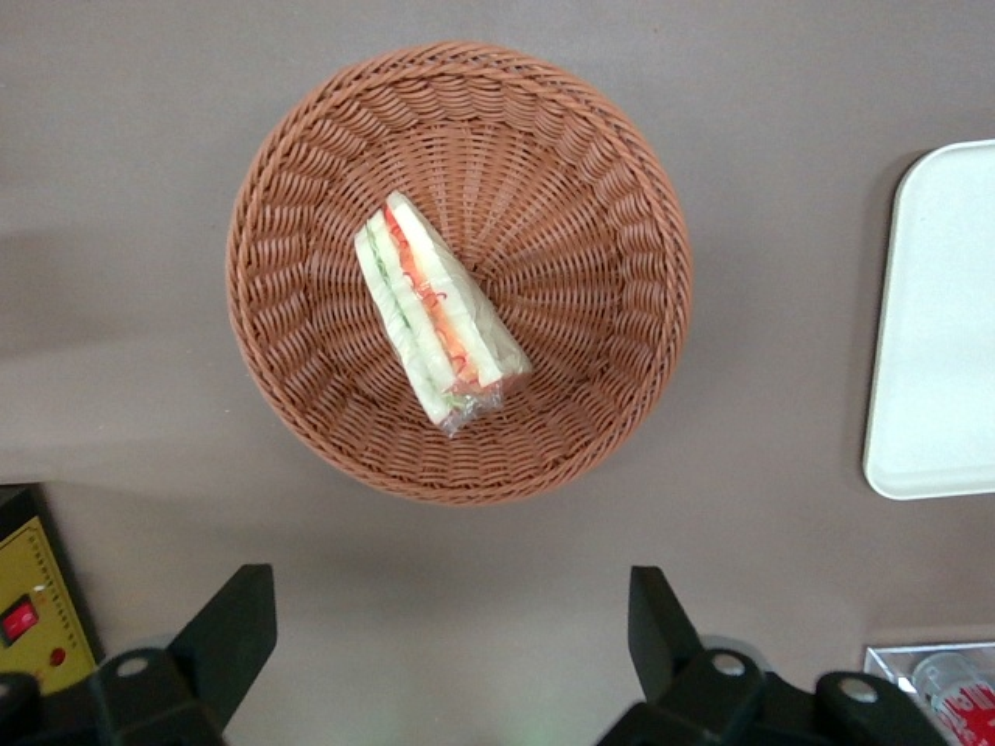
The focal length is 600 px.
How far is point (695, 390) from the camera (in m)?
0.457
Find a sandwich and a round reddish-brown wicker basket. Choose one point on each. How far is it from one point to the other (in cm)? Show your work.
Sandwich: at (436, 310), depth ≈ 34.1 cm
Round reddish-brown wicker basket: at (622, 358), depth ≈ 41.8 cm
Gap across the image ≈ 12.3 cm
Depth gap = 41.8 − 34.1 = 7.7 cm
Distance = √(gap across the image² + depth gap²) = √(12.3² + 7.7²) = 14.5 cm
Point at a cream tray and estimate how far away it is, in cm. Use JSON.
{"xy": [941, 327], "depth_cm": 43.7}
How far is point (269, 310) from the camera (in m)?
0.399
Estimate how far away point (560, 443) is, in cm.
43.1
